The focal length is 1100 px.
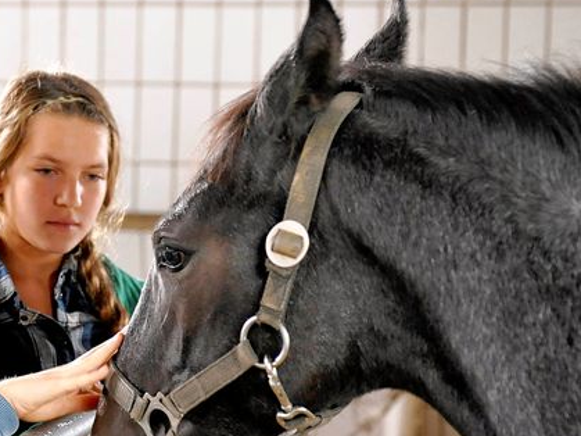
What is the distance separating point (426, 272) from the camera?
111 cm

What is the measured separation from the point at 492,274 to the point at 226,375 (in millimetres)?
304

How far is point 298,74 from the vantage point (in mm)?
1129

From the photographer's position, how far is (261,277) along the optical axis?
1.16 m

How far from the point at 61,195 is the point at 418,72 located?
82cm

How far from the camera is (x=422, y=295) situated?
1119 mm

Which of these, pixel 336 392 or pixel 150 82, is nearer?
pixel 336 392

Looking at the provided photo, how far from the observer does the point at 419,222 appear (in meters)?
1.11

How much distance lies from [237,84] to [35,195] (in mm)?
2178

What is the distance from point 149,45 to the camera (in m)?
3.96

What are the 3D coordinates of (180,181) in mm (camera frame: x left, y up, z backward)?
(394, 132, -3947)

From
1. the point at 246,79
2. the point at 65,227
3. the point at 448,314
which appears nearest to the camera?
the point at 448,314

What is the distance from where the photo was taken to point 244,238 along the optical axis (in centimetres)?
117

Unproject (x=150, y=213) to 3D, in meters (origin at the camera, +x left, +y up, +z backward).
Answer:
(0.50, 0.02, -3.91)

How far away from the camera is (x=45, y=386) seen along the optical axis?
1.34 metres

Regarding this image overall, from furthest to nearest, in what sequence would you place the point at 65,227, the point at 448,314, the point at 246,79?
1. the point at 246,79
2. the point at 65,227
3. the point at 448,314

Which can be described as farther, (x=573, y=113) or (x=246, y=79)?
(x=246, y=79)

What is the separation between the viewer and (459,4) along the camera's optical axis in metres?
3.80

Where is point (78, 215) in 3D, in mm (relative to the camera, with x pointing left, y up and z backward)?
(354, 3, -1818)

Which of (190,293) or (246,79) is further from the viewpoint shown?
(246,79)

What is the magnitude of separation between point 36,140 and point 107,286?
0.28 m

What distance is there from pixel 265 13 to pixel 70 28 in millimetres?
726

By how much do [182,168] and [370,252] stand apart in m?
2.85
